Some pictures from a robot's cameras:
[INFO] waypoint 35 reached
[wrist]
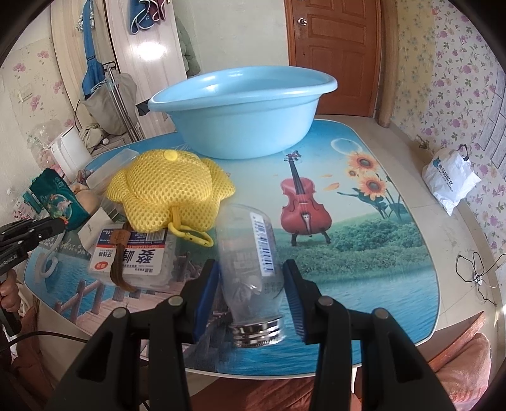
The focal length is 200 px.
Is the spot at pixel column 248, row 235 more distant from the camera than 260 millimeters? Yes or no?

no

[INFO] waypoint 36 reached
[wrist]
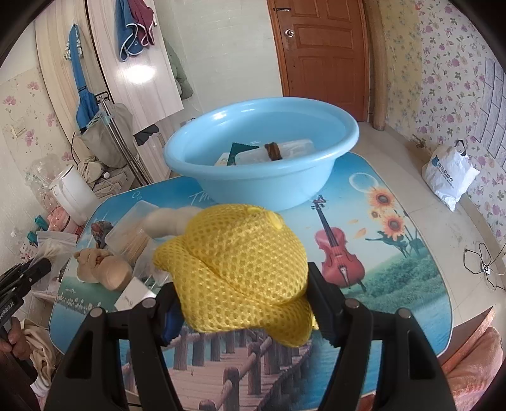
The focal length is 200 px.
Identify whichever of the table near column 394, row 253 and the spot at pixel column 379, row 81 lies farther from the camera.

the spot at pixel column 379, row 81

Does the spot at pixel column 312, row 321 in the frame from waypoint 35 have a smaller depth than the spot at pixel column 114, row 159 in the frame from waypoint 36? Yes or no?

yes

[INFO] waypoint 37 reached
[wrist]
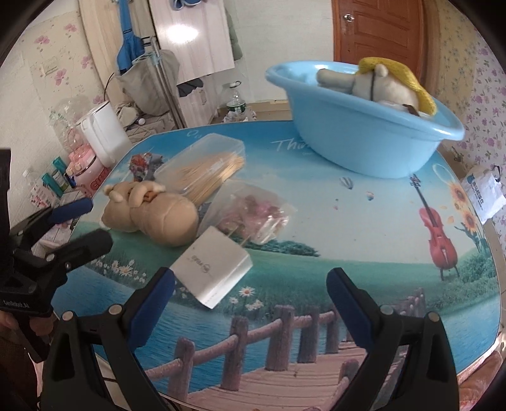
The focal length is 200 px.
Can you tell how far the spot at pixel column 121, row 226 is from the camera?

153 millimeters

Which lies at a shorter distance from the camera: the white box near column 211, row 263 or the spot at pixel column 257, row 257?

the white box near column 211, row 263

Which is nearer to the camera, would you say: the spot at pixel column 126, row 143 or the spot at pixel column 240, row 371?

the spot at pixel column 240, row 371

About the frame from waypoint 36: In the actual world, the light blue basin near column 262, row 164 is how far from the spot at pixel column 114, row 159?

868 millimeters

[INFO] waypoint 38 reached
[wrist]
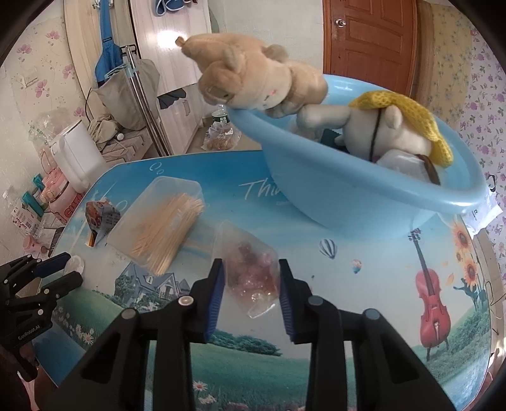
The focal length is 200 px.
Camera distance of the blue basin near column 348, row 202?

107 millimeters

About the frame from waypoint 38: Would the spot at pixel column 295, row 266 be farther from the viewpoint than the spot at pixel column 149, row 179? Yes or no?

no

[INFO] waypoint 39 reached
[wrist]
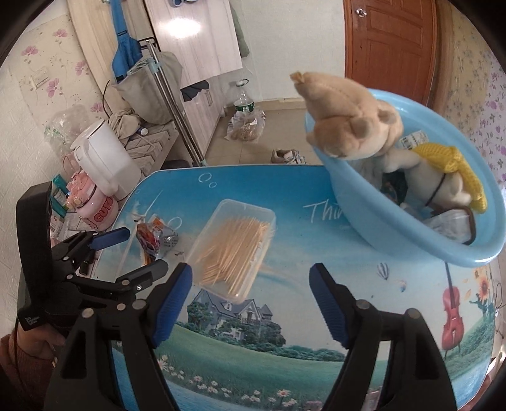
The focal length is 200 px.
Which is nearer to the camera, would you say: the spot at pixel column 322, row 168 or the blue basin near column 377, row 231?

the blue basin near column 377, row 231

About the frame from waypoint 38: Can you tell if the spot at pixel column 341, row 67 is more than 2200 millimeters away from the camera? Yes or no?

no

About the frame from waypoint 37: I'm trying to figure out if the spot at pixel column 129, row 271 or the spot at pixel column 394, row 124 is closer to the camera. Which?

the spot at pixel column 394, row 124

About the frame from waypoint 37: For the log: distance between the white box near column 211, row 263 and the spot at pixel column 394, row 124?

160 millimeters

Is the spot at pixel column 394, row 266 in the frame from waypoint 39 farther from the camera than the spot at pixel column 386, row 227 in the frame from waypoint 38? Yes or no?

yes

